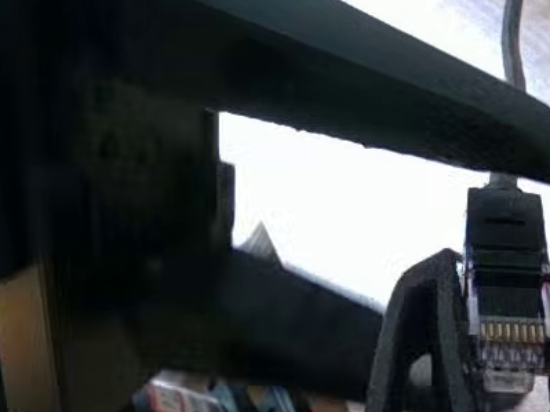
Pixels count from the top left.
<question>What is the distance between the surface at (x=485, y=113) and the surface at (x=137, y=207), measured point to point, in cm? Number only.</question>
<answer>7.0</answer>
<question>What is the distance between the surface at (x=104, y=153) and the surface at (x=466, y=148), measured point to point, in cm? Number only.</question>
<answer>6.3</answer>
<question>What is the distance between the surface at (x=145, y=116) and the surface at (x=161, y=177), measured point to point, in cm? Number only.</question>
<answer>1.3</answer>
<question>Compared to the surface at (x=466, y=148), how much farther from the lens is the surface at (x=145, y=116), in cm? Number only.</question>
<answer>2.8</answer>
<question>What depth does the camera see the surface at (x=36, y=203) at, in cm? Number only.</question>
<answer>15.7</answer>
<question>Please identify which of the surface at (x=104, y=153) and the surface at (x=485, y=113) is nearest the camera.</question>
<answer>surface at (x=485, y=113)</answer>
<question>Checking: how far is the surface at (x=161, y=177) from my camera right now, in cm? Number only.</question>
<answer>17.7</answer>
